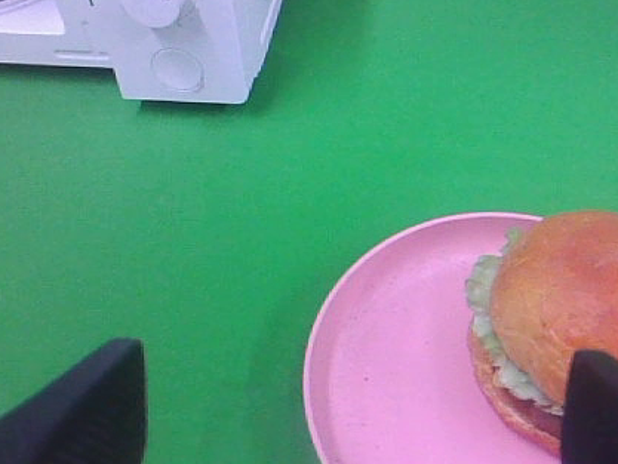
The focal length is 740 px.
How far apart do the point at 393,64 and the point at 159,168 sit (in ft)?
0.65

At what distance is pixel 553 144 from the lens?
1.645 ft

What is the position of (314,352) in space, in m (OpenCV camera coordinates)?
(0.003, 0.062, 0.389)

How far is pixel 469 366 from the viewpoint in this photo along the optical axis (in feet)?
1.30

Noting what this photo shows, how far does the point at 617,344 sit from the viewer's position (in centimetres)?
28.9

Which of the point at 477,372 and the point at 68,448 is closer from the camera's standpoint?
the point at 68,448

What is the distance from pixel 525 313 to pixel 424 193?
17.5cm

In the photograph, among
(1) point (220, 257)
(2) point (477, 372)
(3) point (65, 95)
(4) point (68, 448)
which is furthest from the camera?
(3) point (65, 95)

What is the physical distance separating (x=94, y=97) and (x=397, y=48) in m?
0.24

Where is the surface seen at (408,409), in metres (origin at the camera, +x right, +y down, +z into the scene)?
(0.051, 0.092, 0.383)

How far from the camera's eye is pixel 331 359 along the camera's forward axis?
1.318ft

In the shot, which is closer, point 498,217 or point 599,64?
point 498,217

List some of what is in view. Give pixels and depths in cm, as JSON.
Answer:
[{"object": "burger", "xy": [599, 312], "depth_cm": 29.5}, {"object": "pink plate", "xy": [405, 423], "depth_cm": 37.8}]

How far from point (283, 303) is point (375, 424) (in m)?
0.09

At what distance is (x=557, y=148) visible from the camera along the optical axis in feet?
1.64

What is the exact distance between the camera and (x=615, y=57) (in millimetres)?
559

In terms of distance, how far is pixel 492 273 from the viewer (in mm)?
363

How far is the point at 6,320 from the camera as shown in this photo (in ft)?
1.47
